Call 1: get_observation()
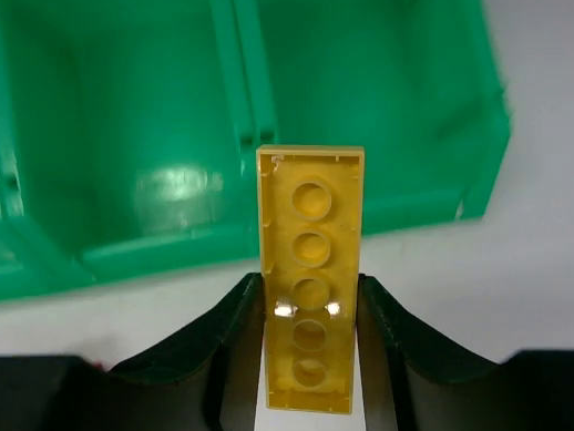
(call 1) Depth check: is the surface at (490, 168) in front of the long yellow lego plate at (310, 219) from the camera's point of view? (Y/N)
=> N
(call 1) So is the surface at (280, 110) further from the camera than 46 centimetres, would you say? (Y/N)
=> N
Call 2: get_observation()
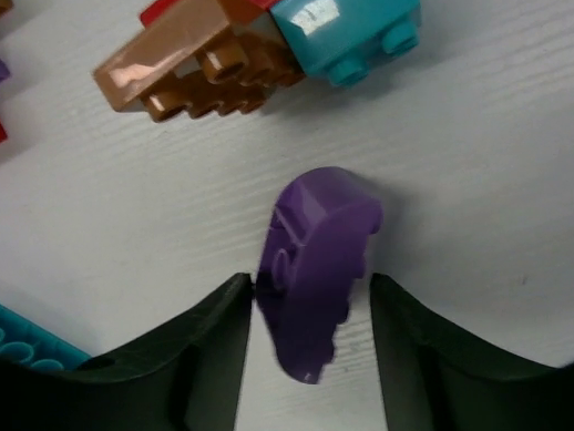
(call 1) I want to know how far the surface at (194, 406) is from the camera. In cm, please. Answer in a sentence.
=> It's 6.3 centimetres away.
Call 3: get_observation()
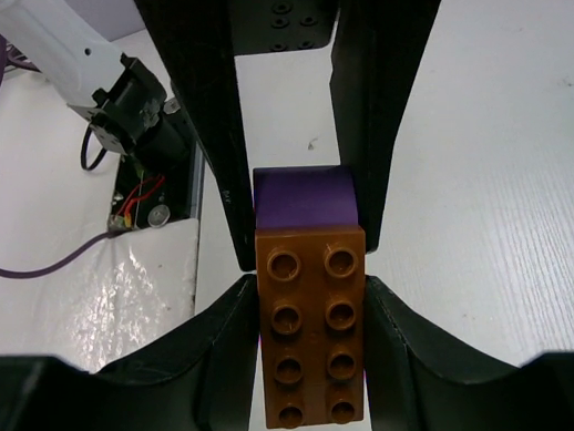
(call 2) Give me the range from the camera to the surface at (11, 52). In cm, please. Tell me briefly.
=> Maybe 17.0 centimetres.
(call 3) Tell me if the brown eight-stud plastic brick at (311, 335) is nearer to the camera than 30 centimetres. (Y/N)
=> Y
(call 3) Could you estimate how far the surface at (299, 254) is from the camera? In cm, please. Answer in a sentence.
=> It's roughly 12.4 centimetres from the lens.
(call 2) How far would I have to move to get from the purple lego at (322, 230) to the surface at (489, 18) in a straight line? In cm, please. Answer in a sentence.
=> I'd say 7.6 centimetres.
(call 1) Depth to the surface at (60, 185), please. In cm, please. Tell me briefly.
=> Looks like 25.1 centimetres.
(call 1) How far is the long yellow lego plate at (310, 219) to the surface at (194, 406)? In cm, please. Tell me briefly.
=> Looks like 7.2 centimetres.
